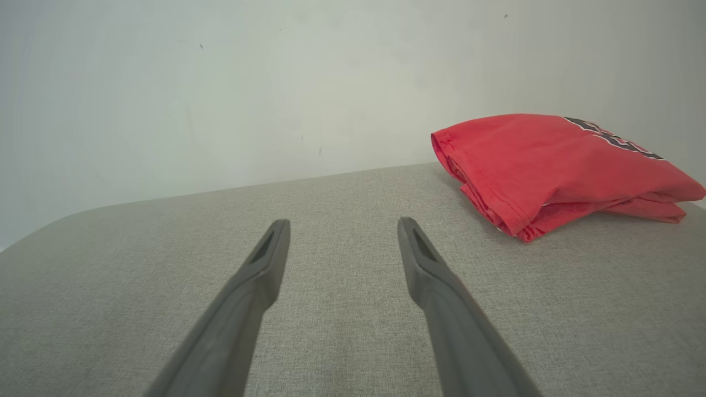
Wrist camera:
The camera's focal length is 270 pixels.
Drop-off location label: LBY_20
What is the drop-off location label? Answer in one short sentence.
The drop-off location label is LBY_20.
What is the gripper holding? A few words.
Nothing, it's empty
Who's farther from the camera here, pixel (356, 23) or pixel (310, 263)?
pixel (356, 23)
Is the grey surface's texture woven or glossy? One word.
Woven
Give the depth of the garment at pixel (546, 166) relative to the camera.
24.9 centimeters
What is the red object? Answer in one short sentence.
It is a folded piece of cloth, possibly a garment.
